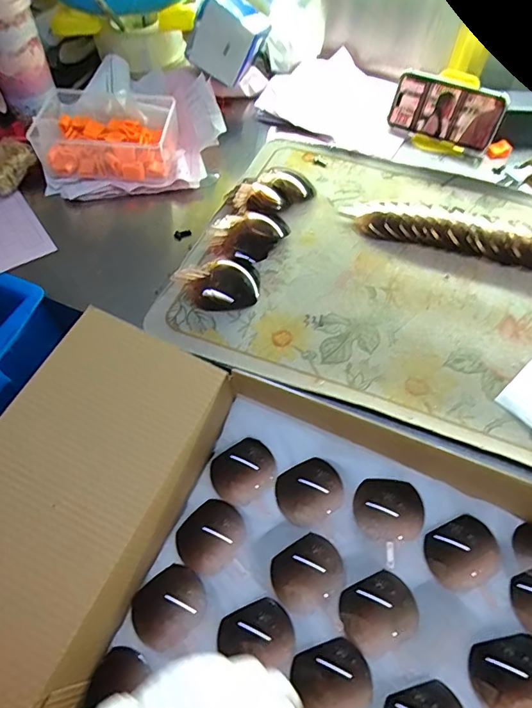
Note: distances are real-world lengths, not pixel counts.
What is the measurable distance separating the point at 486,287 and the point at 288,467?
30.6 centimetres

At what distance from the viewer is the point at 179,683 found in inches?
11.66

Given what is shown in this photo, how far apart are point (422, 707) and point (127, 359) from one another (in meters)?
0.40

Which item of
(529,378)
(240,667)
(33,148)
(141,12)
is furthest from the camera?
(141,12)

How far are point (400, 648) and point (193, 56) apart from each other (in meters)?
0.81

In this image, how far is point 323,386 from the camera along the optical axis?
44.0cm

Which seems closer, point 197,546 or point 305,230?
point 197,546

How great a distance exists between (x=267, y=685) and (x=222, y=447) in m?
0.21

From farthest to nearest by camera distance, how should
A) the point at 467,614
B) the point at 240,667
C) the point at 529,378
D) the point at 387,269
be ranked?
1. the point at 387,269
2. the point at 529,378
3. the point at 467,614
4. the point at 240,667

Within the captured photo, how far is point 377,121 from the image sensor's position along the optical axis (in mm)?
713

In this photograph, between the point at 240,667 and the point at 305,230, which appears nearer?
the point at 240,667

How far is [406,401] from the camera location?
432 millimetres

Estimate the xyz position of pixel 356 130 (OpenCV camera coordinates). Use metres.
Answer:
(0.147, -0.362, 0.713)

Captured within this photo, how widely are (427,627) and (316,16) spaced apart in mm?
980

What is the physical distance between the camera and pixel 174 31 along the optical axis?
2.471 ft

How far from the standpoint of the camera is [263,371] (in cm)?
45.4

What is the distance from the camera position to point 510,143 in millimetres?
653

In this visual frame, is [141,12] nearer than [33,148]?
No

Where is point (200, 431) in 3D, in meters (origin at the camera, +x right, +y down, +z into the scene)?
(-0.063, 0.074, 0.424)

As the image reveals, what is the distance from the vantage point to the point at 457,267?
52.5 cm

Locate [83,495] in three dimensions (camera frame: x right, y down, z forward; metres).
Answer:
(-0.154, 0.120, 0.371)

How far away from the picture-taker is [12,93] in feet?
2.15

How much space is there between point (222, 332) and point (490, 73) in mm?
684
